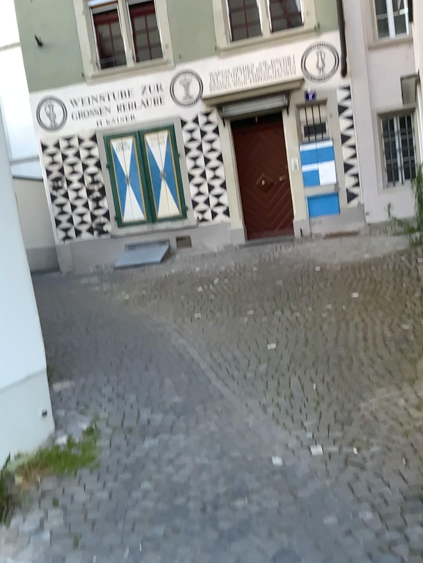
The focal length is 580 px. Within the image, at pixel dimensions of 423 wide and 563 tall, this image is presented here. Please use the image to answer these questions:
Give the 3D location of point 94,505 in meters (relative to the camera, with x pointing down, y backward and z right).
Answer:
(0.92, -2.36, -0.48)

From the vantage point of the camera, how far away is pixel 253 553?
2.00 m

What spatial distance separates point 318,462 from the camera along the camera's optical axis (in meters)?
2.56

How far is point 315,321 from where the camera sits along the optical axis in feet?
16.0

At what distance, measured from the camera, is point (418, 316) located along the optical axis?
168 inches

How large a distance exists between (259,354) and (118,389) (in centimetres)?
125

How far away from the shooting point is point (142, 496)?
7.90 feet

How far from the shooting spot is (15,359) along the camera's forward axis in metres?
2.84

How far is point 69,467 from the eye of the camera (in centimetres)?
271

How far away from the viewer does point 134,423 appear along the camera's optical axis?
3.23 meters

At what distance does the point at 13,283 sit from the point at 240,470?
4.72 ft

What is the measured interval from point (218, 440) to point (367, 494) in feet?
2.92

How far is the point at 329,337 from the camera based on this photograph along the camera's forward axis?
4.56 metres

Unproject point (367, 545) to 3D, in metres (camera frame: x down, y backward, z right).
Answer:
(0.92, -2.00, 0.54)

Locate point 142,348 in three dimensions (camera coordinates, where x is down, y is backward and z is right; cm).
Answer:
(54, -460, -55)
